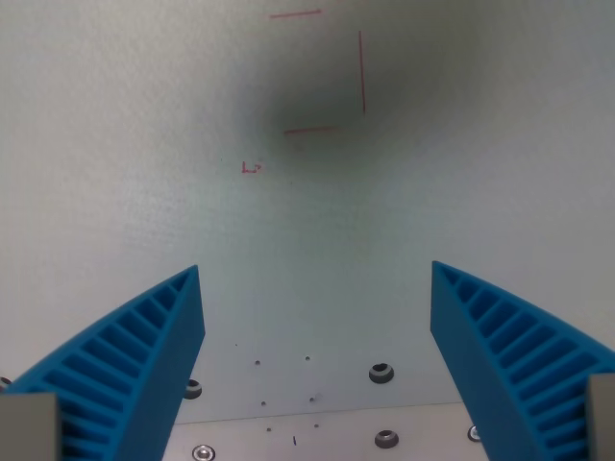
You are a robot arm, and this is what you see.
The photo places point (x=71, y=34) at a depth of 271 mm.
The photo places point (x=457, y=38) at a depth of 275 mm.
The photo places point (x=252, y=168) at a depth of 300 mm.
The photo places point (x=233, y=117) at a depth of 289 mm.
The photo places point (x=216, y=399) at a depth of 362 mm.
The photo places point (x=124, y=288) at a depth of 328 mm.
